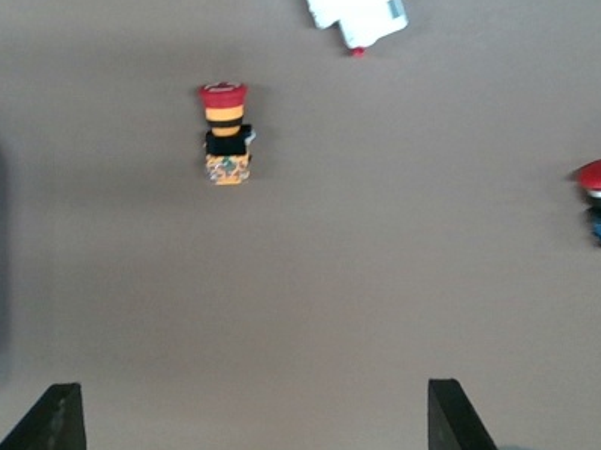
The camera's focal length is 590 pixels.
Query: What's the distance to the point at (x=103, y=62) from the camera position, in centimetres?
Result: 45.7 cm
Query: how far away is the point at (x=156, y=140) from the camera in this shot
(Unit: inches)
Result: 18.9 in
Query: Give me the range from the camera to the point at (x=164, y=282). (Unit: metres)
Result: 0.524 m
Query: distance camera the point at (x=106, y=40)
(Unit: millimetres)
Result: 451 mm
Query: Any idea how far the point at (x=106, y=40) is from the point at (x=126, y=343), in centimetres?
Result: 27.1 cm
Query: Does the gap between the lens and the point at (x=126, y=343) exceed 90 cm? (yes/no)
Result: no
